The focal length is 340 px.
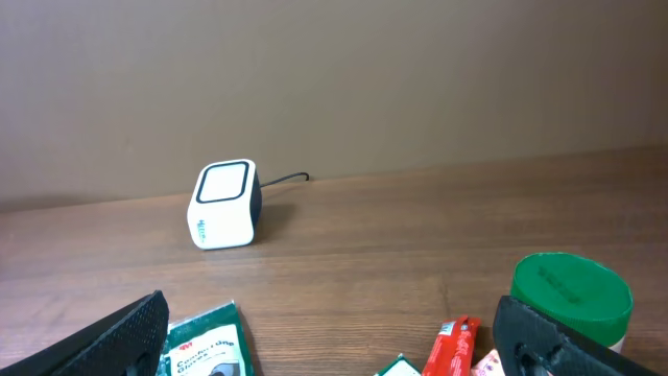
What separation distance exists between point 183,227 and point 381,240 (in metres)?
0.33

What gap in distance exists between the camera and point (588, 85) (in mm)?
535

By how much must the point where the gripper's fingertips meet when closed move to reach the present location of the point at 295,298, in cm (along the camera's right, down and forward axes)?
(-3.7, 8.5, 27.1)

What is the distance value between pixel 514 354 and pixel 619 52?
2.067 ft

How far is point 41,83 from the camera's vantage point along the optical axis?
606 mm

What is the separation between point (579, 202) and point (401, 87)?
30.6cm

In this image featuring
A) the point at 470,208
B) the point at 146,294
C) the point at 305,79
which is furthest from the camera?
the point at 305,79

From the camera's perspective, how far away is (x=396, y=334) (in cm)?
30.4

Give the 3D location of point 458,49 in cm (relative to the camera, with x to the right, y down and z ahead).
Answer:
(20.1, -21.6, 52.7)

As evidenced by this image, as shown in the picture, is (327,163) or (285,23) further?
(327,163)

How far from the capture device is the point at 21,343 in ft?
1.19

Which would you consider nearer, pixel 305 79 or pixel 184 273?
pixel 184 273

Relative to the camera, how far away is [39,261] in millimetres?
515

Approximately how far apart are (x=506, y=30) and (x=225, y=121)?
484 millimetres

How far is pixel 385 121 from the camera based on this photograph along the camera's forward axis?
589mm

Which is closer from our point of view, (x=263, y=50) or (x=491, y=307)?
(x=491, y=307)

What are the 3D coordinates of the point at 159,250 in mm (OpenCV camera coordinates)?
(-251, 92, 493)

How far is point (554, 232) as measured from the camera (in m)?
0.40

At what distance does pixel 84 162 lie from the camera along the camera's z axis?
0.68m

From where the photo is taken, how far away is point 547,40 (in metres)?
0.51

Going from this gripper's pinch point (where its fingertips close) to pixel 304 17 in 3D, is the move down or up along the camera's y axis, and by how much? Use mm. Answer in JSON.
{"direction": "up", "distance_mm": 299}

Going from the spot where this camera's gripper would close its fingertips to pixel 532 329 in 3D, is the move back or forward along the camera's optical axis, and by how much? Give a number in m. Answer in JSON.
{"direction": "back", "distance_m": 0.018}

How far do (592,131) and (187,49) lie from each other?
0.69 metres

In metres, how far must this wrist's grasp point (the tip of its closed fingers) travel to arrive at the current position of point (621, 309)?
0.21

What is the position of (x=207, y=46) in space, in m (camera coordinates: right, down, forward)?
(-0.204, -0.233, 0.556)

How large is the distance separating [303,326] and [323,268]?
86 mm

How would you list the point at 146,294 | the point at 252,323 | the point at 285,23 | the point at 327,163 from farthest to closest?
the point at 327,163 → the point at 285,23 → the point at 146,294 → the point at 252,323
